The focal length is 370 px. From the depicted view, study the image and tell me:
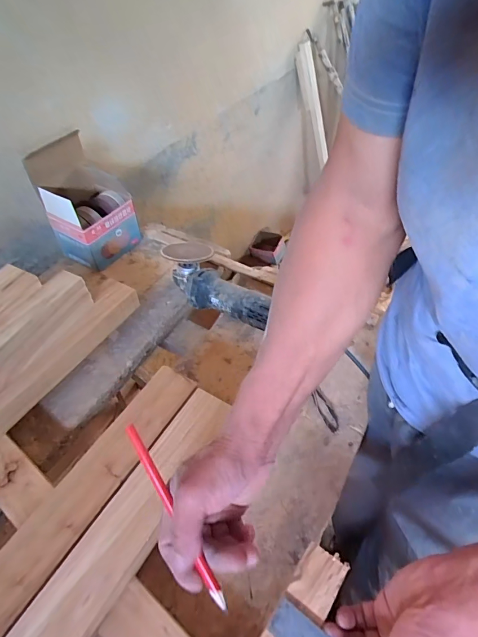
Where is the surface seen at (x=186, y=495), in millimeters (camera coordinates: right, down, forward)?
(-42, 142, 298)

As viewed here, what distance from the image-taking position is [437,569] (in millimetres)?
287

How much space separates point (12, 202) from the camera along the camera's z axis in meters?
0.708

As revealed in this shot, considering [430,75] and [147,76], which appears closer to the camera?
[430,75]

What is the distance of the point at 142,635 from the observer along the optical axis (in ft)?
1.178

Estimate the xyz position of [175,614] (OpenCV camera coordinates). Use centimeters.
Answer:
(-6.8, 31.5, 39.6)

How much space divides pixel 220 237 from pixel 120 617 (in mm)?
1255

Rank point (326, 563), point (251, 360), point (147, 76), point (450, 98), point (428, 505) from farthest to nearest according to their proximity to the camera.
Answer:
point (147, 76)
point (251, 360)
point (428, 505)
point (326, 563)
point (450, 98)

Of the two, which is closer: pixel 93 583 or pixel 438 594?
pixel 438 594

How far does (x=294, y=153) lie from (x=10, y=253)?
1211 millimetres

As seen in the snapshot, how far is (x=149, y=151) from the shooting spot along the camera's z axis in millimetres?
917

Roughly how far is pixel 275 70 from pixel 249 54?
0.189m

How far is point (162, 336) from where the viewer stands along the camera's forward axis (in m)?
0.662

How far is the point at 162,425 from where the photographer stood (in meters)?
0.451

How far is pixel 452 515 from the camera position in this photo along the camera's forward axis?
1.348 ft

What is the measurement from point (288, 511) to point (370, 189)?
0.385 metres

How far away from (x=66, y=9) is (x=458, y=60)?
101.1 centimetres

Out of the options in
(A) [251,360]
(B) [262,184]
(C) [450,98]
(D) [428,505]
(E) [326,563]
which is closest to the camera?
(C) [450,98]

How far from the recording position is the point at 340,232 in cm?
30.7

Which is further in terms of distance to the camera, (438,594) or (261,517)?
(261,517)

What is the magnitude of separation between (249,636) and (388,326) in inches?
14.59

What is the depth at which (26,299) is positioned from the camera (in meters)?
0.507

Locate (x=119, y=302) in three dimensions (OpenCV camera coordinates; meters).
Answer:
(-0.189, -0.025, 0.587)
